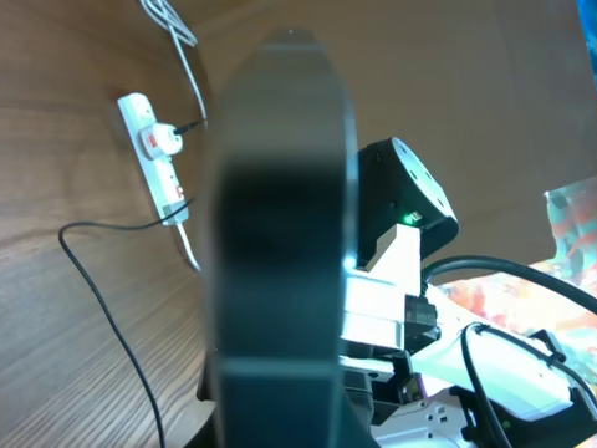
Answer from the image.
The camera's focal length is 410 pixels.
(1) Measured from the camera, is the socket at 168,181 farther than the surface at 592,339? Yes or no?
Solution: no
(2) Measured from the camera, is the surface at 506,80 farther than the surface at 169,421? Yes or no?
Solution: yes
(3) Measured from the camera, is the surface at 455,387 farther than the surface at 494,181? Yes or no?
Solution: no
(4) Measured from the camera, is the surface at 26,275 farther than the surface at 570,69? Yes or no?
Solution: no
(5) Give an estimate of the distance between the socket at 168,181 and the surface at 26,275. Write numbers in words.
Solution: twenty-eight centimetres
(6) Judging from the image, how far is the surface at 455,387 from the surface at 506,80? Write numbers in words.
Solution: seventy-one centimetres
